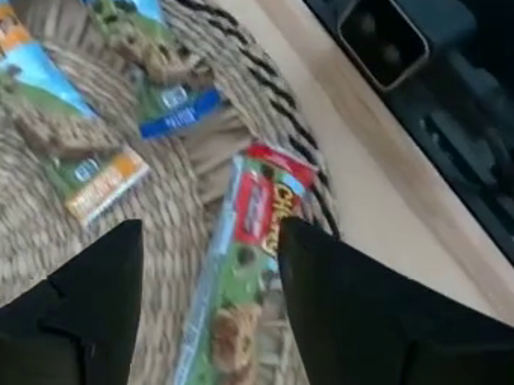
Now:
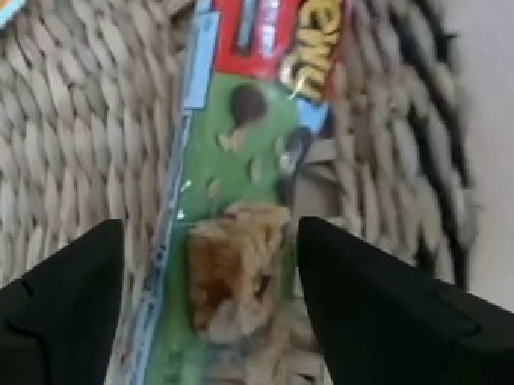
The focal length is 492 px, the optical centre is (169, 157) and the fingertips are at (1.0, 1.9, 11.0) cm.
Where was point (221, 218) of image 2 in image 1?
[229, 308]
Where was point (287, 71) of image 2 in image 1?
[265, 243]
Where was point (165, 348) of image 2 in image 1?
[196, 372]
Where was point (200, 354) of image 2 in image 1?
[212, 378]
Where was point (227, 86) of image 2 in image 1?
[237, 246]
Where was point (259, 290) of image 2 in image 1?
[245, 346]
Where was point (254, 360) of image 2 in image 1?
out of view
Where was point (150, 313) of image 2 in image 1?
[188, 356]
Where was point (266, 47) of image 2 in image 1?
[256, 231]
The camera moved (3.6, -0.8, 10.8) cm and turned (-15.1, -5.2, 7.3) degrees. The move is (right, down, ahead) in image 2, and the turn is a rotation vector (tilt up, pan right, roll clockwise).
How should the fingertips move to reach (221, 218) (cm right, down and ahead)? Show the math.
Match in image 1: (229, 308)
Lens distortion: small
With the camera's turn undone = (229, 308) rotated by (15.1, 5.2, -7.3) degrees = (282, 164)
Disparity in x = 282 − 221 = 61 px
Pixels from centre = 282 − 169 = 113 px
Depth = (focal length × move right − pixels from centre × move ahead) / disparity = (492 × 3.6 − 113 × 10.8) / 61 = (1771.2 − 1220.4) / 61 = 550.8 / 61 = 9.0 cm
Right of the camera = (x − centre x) × depth / focal length = (221 − 169) × 9.0 / 492 = 1.0 cm
Down from the camera = (y − centre y) × depth / focal length = (218 − 157) × 9.0 / 492 = 1.1 cm
Offset = (right, down, depth) − fingertips = (1.0, 1.1, 9.0) − (1.0, 1.9, 11.0) = (0.0, -0.8, -2.0) cm
Between the fingers? maybe
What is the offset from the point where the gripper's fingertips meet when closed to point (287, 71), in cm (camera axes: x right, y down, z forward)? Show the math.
Match in image 1: (265, 243)
Lens distortion: small, but there's too little parallax to triangulate reliably
Depth by eye ≈ 9.0 cm
Right of the camera = (x − centre x) × depth / focal length = (287 − 169) × 9.0 / 492 = 2.2 cm
Down from the camera = (y − centre y) × depth / focal length = (71 − 157) × 9.0 / 492 = -1.6 cm
Offset = (right, down, depth) − fingertips = (2.2, -1.6, 9.0) − (1.0, 1.9, 11.0) = (1.2, -3.5, -2.0) cm
Between the fingers? no
